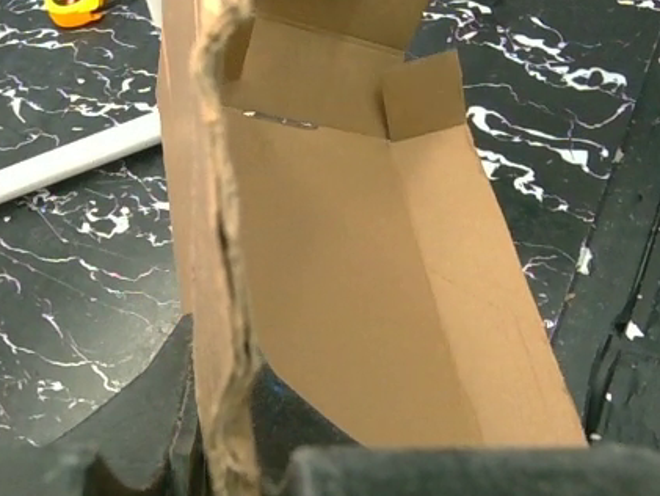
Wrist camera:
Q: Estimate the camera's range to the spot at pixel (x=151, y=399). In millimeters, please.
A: I'd estimate 91 mm.
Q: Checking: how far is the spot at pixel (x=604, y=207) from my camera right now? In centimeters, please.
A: Approximately 49.8 cm.
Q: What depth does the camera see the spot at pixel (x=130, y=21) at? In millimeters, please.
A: The depth is 642 mm.
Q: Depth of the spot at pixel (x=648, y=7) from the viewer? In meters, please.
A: Around 0.590 m.
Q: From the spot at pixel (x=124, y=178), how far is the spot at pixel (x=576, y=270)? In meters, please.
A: About 0.343 m apart.
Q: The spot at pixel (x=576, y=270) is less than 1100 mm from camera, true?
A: Yes.
